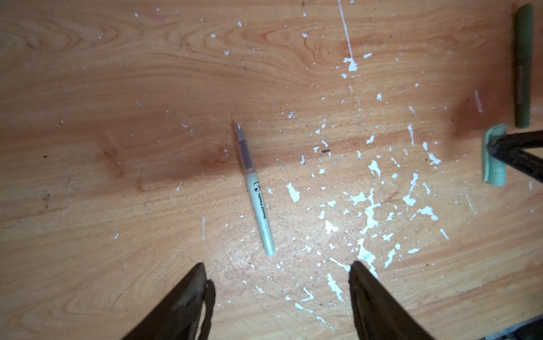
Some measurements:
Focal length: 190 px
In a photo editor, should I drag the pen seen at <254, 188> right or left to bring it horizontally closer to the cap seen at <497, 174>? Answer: right
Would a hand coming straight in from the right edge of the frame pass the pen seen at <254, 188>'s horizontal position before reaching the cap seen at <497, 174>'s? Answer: no
